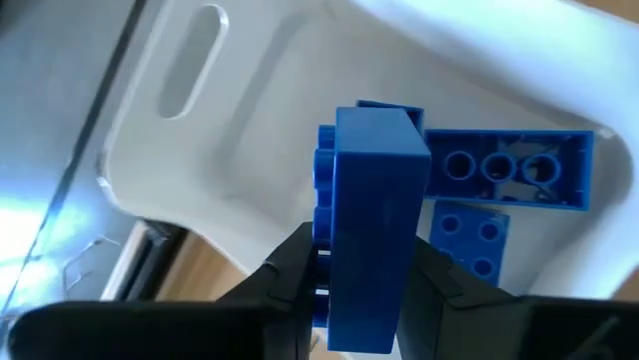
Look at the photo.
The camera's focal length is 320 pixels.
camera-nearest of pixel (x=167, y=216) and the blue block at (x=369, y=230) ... blue block at (x=369, y=230)
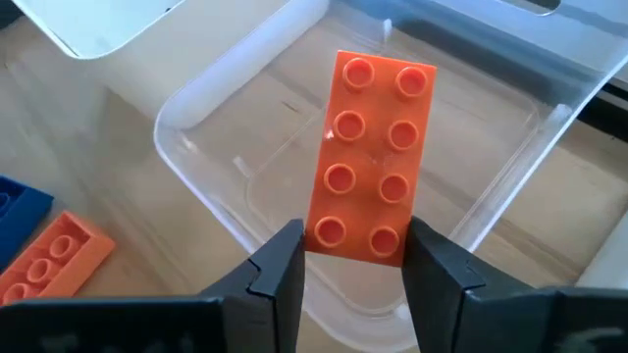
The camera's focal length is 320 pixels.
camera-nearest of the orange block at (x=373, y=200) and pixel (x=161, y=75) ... orange block at (x=373, y=200)
